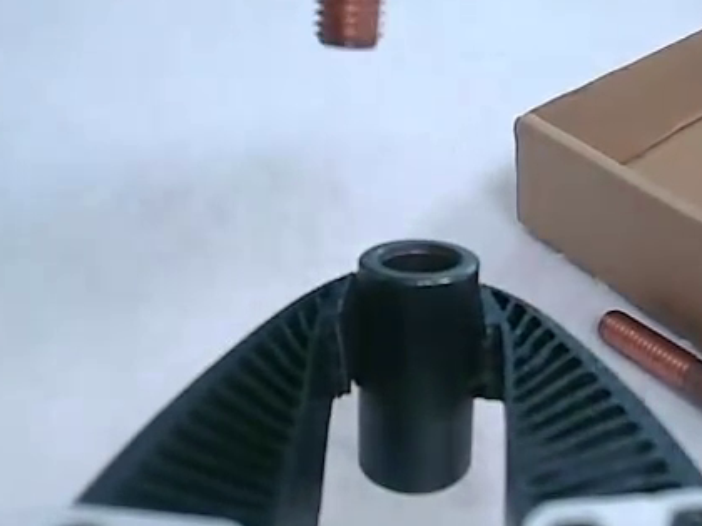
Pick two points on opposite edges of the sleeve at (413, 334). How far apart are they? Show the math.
True size ≈ 4.3 cm
Edges: (413, 241), (413, 493)
Size in pixels = 493 - 241 = 252 px
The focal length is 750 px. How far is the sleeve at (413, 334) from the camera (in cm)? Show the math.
Depth = focal length × true size / size in pixels = 750 × 4.3 / 252 = 12.8 cm
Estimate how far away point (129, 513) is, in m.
0.08
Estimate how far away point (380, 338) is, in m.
0.12
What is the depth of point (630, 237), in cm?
22.6
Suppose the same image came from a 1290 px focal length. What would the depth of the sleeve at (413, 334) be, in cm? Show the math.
Depth = focal length × true size / size in pixels = 1290 × 4.3 / 252 = 22.0 cm
